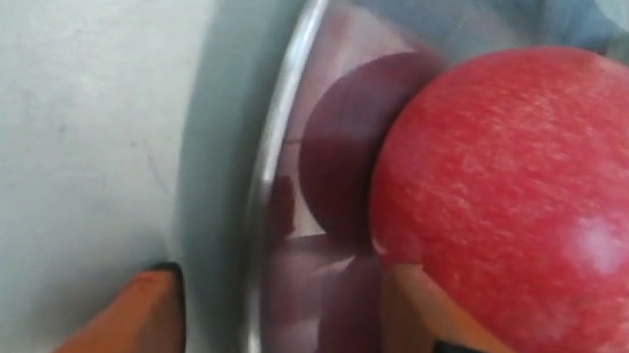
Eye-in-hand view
Where's the apple near (513, 202) relative to you, gripper frame, all three ways? Measure in inches. Round it. Leave out the unit. Positive means right and down and forward.
=> (+2, -1, +0)
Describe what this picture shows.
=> A close-up of a round red fruit that looks like an apple in a shiny metal bowl or dish on a pale surface, with orange gripper fingertips at the bottom edge.
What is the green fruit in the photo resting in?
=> The fruit is red, not green.
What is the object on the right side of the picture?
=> It is a round fruit that looks like an apple.
